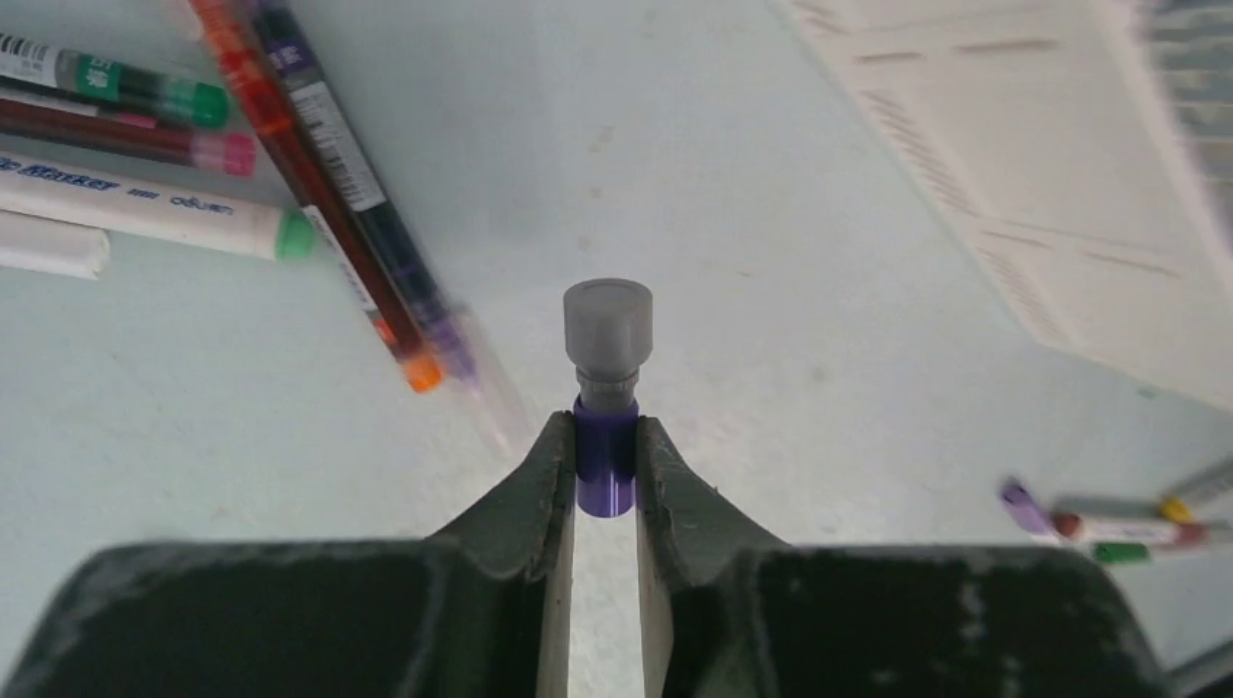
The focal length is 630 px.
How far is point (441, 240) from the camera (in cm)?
17.3
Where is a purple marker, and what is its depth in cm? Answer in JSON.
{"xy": [605, 301], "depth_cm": 12.1}
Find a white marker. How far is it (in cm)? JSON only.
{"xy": [48, 189], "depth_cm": 13.4}
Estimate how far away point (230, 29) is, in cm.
13.6
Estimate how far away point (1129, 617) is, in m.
0.032
